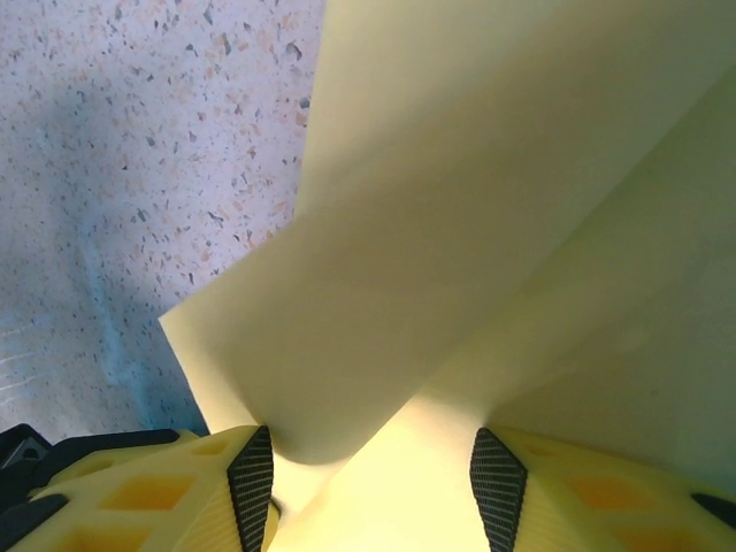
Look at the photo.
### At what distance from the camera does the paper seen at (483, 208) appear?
7.8 cm

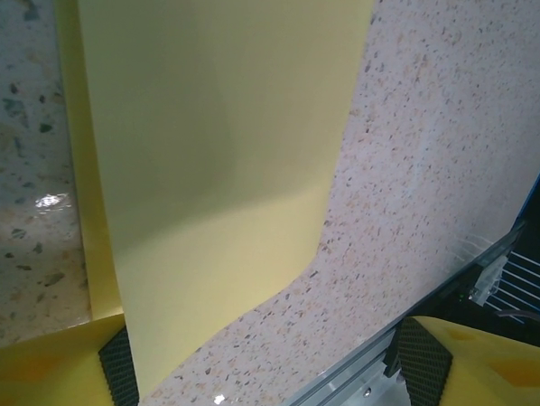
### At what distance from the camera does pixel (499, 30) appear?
20.0 cm

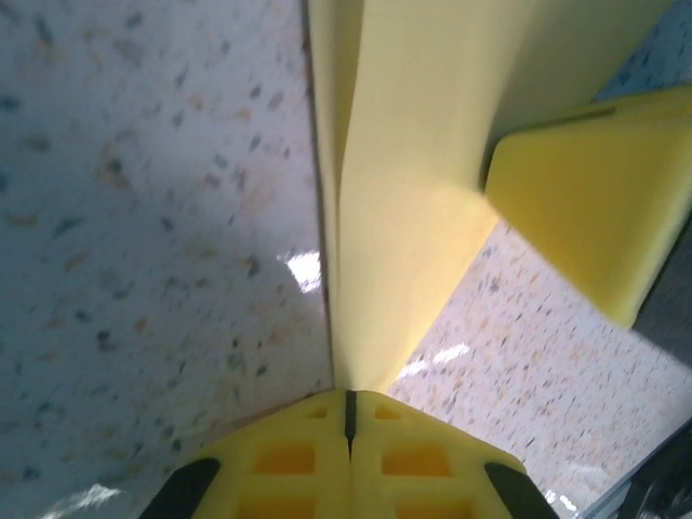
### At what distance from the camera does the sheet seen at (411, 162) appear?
8.0 cm

